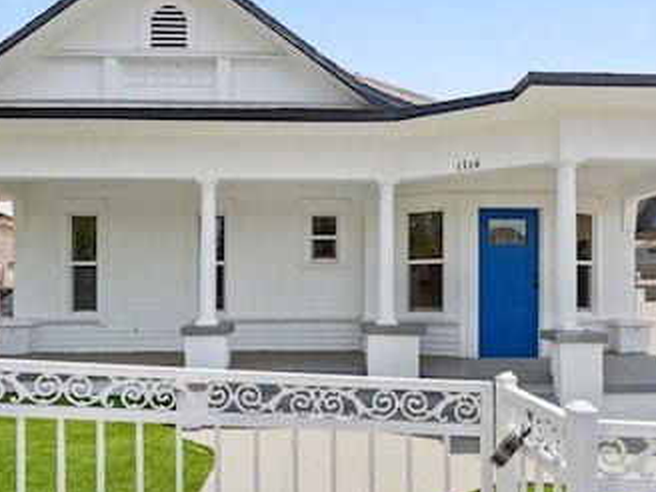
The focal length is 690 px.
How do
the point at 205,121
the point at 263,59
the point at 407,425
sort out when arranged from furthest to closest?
the point at 263,59 → the point at 205,121 → the point at 407,425

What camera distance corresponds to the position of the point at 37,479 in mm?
5686

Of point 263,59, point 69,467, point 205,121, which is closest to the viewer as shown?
point 69,467

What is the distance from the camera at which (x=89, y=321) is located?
412 inches

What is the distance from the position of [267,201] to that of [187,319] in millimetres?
2143

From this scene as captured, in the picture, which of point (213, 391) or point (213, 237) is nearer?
point (213, 391)

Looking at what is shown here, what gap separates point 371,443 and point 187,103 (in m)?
7.78

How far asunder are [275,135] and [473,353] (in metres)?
4.11

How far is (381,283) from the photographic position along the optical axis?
28.3 ft

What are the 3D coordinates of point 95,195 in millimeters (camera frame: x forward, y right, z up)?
(10402, -3516, 785)

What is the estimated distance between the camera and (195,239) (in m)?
10.5

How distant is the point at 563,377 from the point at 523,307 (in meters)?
2.57

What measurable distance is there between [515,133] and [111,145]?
494 cm

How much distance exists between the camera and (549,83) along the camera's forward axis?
6.52 m

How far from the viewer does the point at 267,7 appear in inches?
379

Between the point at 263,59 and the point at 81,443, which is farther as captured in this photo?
the point at 263,59

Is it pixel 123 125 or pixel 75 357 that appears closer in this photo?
pixel 123 125

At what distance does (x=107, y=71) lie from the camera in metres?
9.64

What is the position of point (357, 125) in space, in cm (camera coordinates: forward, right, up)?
(835, 35, 149)

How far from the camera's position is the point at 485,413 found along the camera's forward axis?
8.84 ft

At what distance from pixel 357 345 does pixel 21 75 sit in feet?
20.6

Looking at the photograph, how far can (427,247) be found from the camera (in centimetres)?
1007

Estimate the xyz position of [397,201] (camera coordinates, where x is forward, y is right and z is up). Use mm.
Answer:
(10084, 1012, 674)
